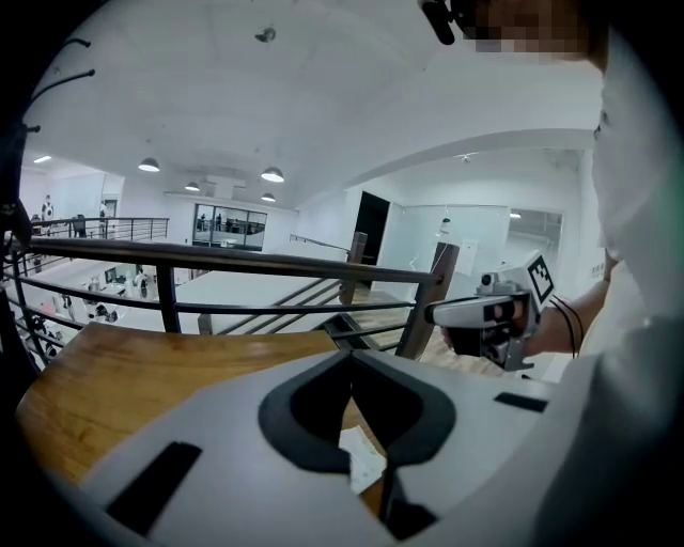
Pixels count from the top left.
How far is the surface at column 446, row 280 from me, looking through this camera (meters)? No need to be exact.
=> Around 1.22 meters.
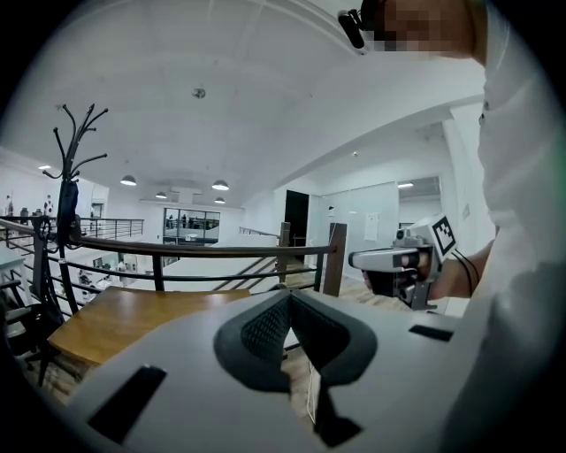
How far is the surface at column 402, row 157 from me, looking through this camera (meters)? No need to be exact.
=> Around 2.14 meters.
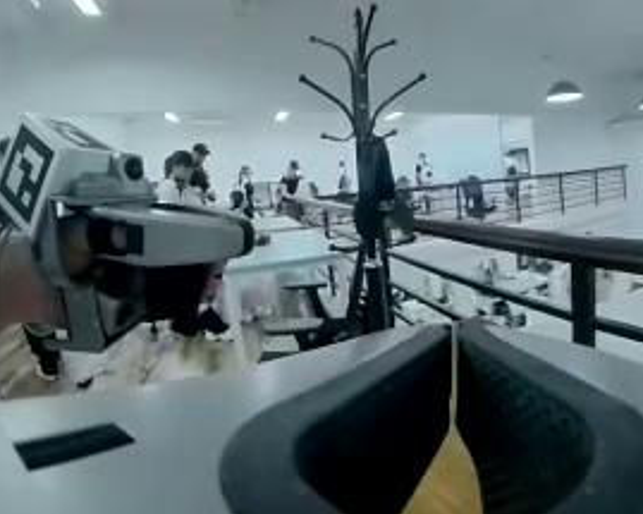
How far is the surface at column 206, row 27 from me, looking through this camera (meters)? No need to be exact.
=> Around 4.11 meters.
